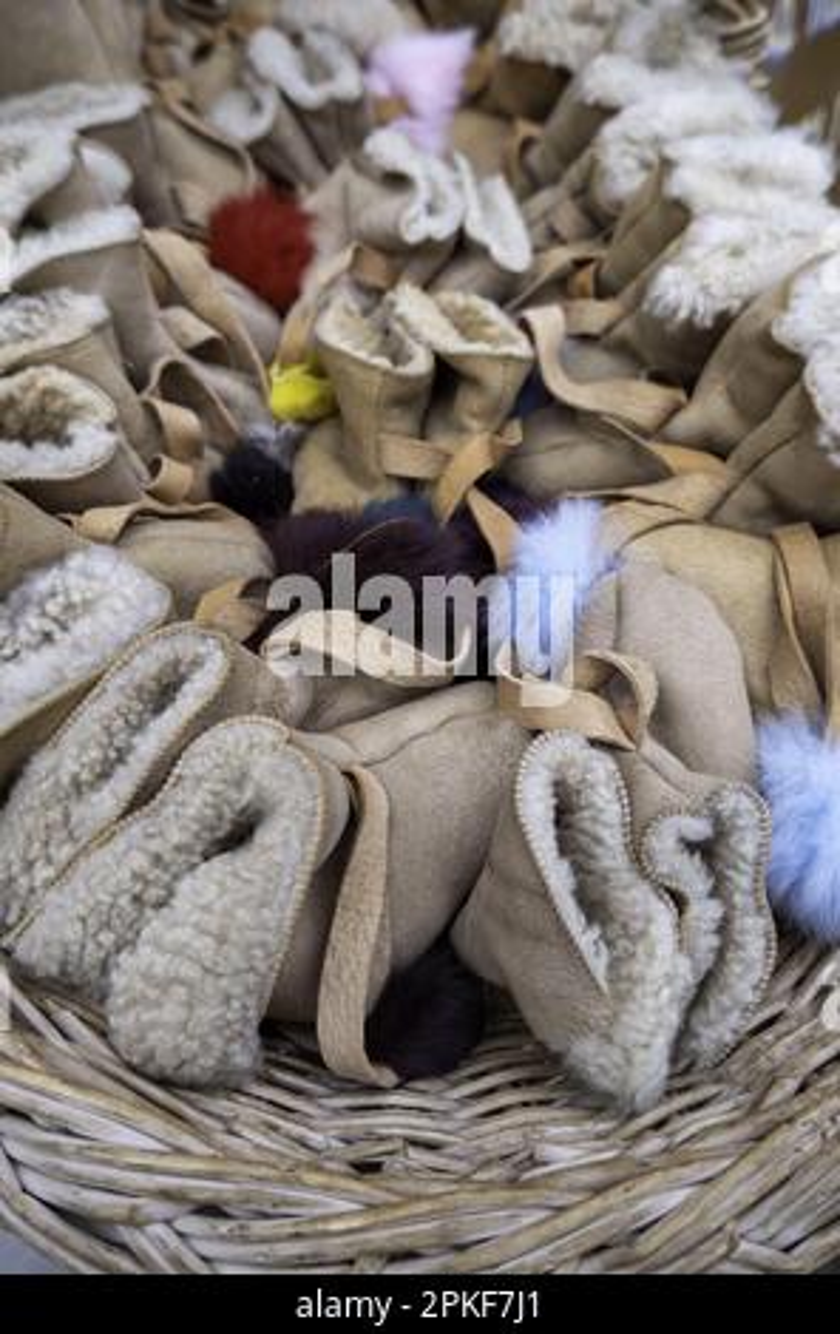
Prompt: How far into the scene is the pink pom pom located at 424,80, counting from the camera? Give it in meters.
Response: 0.80 meters

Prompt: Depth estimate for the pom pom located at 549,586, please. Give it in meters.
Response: 0.57 meters

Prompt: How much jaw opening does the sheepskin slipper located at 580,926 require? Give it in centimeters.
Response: 6 centimeters

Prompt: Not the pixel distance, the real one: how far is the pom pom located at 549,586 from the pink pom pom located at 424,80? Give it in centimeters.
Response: 31 centimeters

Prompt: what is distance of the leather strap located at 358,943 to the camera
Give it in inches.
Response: 20 inches

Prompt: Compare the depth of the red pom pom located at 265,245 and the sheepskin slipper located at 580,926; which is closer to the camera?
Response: The sheepskin slipper

